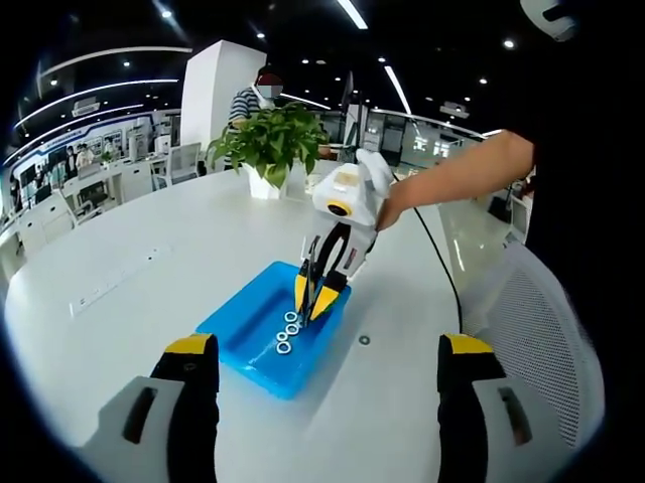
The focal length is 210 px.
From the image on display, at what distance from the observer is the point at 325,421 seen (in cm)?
15.9

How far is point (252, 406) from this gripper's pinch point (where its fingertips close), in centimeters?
14.6

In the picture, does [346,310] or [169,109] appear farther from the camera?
[169,109]

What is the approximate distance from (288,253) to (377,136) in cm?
609.2

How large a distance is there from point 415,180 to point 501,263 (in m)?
0.221

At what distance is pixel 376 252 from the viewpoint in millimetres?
469

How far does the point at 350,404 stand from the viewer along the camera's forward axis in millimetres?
179

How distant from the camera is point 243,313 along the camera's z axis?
0.252 meters

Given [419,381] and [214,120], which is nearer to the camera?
[419,381]

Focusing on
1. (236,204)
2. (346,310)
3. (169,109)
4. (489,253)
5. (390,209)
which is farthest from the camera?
(169,109)

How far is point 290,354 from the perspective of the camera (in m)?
0.229

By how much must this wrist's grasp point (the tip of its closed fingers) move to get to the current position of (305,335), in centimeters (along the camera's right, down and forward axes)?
(-2.9, 6.4, 14.2)

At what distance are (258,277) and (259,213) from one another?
362 millimetres

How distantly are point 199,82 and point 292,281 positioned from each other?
3758 mm

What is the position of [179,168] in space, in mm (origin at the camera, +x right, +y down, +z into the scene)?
(-1700, -860, 1946)

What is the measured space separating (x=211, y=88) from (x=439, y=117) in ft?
18.032

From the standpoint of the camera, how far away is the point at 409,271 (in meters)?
0.412

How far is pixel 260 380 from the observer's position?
0.503 ft

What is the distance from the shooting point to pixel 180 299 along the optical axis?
0.899ft

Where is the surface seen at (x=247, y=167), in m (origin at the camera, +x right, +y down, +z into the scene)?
(-0.270, -0.258, 0.667)

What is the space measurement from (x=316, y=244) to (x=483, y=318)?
31.8 centimetres

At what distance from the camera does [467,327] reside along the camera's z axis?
0.309 metres

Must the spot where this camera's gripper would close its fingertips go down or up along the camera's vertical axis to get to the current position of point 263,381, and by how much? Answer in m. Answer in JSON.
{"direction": "down", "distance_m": 0.066}

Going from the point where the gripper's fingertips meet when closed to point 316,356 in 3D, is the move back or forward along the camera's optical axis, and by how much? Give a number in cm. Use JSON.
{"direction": "forward", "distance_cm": 10.7}

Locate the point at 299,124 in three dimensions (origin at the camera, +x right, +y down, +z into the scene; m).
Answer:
(-0.081, -0.373, 0.595)

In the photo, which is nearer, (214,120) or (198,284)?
(198,284)

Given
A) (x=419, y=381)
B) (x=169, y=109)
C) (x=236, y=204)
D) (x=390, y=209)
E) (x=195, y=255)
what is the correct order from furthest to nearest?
(x=169, y=109), (x=236, y=204), (x=195, y=255), (x=390, y=209), (x=419, y=381)
